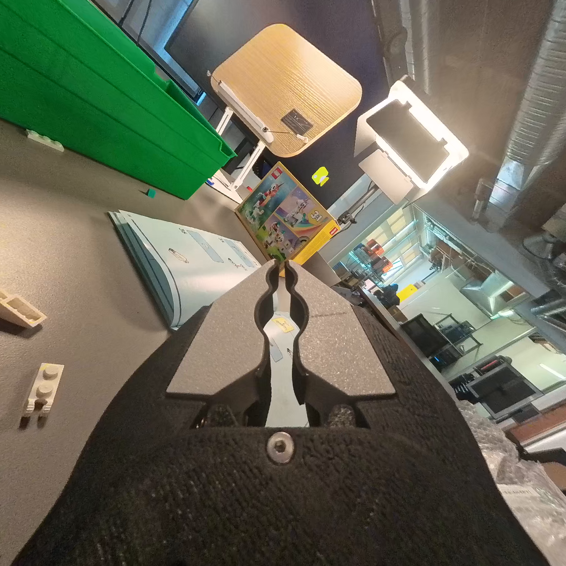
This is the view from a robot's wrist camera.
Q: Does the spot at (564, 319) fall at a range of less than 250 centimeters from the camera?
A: no
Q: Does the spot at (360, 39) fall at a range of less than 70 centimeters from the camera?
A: no
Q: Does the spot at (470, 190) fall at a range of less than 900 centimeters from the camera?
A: yes
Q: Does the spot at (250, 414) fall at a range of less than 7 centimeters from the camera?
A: no
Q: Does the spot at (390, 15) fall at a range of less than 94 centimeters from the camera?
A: no
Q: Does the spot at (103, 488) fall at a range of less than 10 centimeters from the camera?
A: yes
